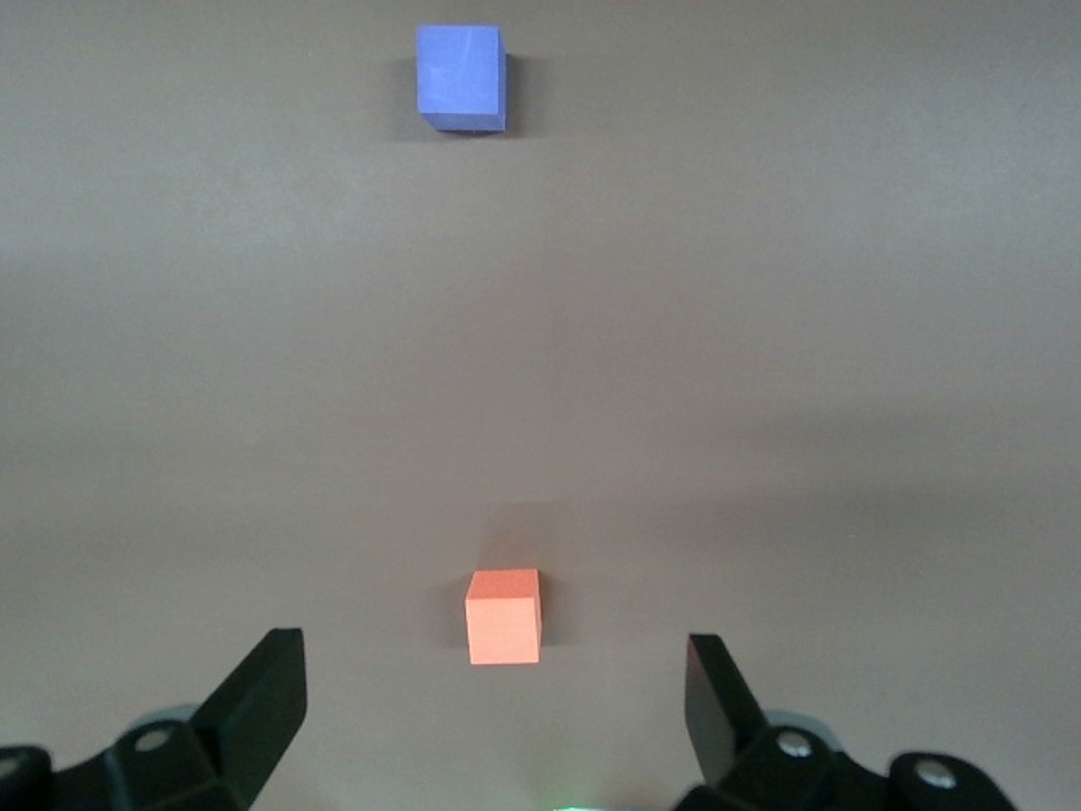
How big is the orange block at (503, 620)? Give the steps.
Real size ~ 8.3 cm
Edge pixels: (503, 570), (503, 664)
Size in pixels = 664 - 570 = 94 px
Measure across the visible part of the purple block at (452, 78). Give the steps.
Real size ~ 6.6 cm
Edge pixels: (416, 78), (505, 78)
Size in pixels = 505 - 416 = 89 px
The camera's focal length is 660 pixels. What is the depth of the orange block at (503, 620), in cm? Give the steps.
Distance from the camera = focal length * real size / size in pixels = 660 * 8.3 / 94 = 58.3 cm
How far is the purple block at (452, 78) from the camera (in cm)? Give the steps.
Distance from the camera = focal length * real size / size in pixels = 660 * 6.6 / 89 = 48.9 cm
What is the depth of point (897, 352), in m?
0.57
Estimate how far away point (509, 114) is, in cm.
53.8
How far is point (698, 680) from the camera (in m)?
0.14
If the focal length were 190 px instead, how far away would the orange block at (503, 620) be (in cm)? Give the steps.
Distance from the camera = focal length * real size / size in pixels = 190 * 8.3 / 94 = 16.8 cm
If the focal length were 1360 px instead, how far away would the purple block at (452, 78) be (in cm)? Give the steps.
Distance from the camera = focal length * real size / size in pixels = 1360 * 6.6 / 89 = 100.9 cm
